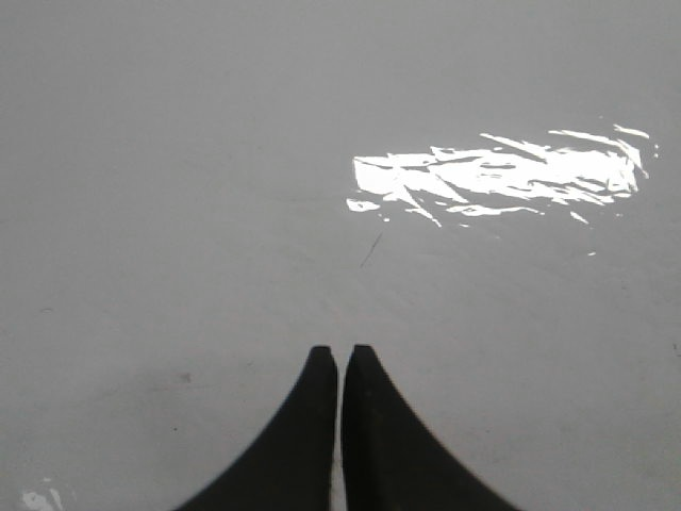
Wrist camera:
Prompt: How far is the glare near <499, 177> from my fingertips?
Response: 14.5 centimetres

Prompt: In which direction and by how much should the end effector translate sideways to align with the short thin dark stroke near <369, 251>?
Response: 1.3 centimetres to the right

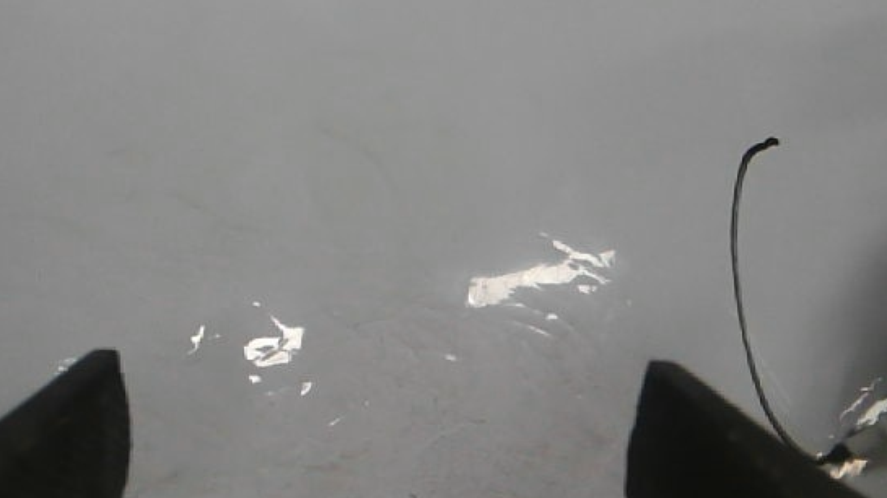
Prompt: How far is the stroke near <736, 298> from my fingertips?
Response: 19.4 centimetres

